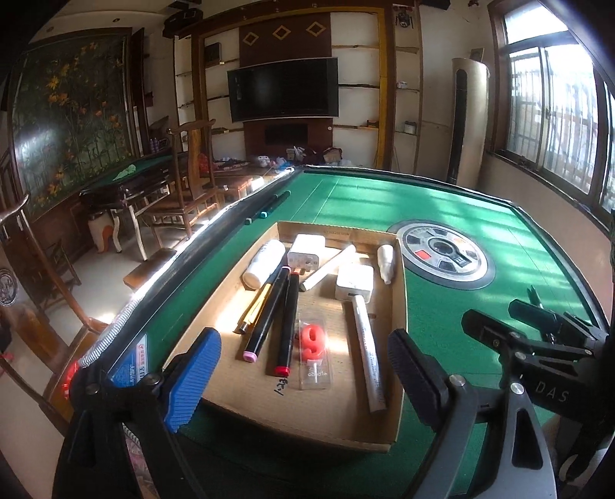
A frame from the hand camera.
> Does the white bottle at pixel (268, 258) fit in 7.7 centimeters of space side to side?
yes
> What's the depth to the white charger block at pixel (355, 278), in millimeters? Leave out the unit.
291
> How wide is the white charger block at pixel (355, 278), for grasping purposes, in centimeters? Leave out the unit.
4.6
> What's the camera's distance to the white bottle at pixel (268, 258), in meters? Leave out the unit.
0.321
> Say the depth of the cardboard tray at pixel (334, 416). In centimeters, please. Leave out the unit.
17.6
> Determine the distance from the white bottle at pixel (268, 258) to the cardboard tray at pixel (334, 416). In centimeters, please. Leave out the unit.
21.7
